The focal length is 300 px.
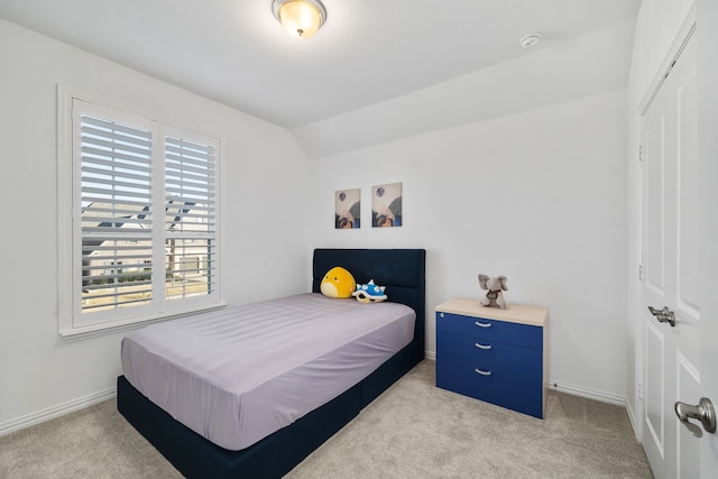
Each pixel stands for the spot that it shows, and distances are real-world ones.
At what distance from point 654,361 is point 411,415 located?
145 cm

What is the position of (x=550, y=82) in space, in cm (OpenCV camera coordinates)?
(153, -125, 236)

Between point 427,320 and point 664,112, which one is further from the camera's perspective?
point 427,320

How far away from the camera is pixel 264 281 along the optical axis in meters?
3.56

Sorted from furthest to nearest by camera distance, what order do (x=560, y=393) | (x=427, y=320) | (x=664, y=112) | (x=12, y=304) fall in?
(x=427, y=320)
(x=560, y=393)
(x=12, y=304)
(x=664, y=112)

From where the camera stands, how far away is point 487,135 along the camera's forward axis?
2.83m

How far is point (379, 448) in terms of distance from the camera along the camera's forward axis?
178 cm

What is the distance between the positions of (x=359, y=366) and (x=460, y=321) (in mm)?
930

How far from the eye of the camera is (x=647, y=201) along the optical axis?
1.67 m

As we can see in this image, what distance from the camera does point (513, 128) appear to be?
2.70 meters

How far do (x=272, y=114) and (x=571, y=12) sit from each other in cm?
278

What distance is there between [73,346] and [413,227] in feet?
10.2

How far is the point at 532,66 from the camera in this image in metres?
2.29

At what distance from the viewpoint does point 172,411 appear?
1622 millimetres

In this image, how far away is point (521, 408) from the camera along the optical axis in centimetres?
216

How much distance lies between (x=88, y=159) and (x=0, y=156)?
17.1 inches

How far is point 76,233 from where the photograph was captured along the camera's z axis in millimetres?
2215

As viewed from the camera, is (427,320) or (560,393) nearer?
(560,393)

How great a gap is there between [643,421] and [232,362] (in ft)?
7.87

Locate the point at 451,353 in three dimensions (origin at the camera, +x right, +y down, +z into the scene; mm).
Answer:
(776, 959, 2479)

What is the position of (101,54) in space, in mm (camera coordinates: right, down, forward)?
(-2001, -1439, 2299)

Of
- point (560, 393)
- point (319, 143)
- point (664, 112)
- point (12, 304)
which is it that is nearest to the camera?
point (664, 112)

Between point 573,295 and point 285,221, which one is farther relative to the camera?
point 285,221
